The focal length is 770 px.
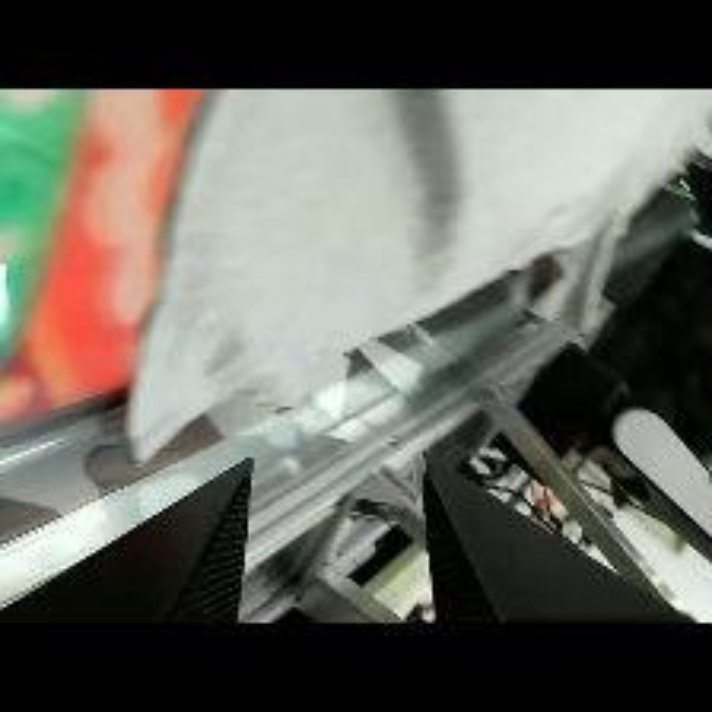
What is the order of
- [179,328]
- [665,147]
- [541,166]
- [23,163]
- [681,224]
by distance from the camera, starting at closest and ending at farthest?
[23,163] < [179,328] < [541,166] < [665,147] < [681,224]

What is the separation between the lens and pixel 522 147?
422 mm

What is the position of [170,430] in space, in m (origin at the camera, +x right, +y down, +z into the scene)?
(-0.070, 0.027, 0.330)

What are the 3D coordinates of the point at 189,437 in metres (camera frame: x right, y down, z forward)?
(-0.065, 0.031, 0.347)

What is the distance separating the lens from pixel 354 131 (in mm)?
299

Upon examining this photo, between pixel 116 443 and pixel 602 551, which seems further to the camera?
pixel 602 551

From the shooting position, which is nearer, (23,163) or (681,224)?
(23,163)

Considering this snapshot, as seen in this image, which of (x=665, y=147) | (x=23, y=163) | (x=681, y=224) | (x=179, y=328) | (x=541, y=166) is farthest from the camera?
(x=681, y=224)

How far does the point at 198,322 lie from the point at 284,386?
0.090 m

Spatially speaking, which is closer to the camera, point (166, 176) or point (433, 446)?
point (166, 176)

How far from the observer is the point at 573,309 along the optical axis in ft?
2.722

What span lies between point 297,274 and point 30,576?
0.542 feet

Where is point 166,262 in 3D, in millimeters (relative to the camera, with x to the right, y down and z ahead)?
(-60, -39, 279)

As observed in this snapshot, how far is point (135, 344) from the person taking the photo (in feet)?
0.974

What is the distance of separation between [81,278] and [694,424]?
1.663 metres

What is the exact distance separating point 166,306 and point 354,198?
0.096 metres

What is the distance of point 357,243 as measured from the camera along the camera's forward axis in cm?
35.6

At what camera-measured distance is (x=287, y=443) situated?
0.429 meters

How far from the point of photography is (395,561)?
80.6 cm

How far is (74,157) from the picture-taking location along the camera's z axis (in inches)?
8.75

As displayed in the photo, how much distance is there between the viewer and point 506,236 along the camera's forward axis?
0.494 metres

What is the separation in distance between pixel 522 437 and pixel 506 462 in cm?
24.9

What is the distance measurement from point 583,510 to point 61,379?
1.378 ft
